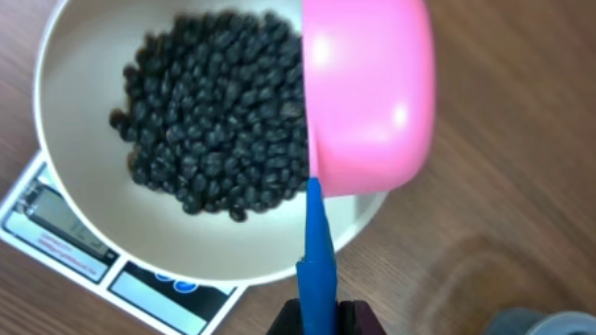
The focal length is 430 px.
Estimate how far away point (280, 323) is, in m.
0.079
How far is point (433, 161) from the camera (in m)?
0.334
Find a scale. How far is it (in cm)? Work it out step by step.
Pixel: (182, 307)
Edges: (11, 189), (215, 325)
Size in the image = √((215 − 11)² + (325 − 189)²) = 245 px
True size ≈ 15.2 cm
Distance = focal length × true size / size in the image = 430 × 15.2 / 245 = 26.7 cm
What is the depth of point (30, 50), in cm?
26.7
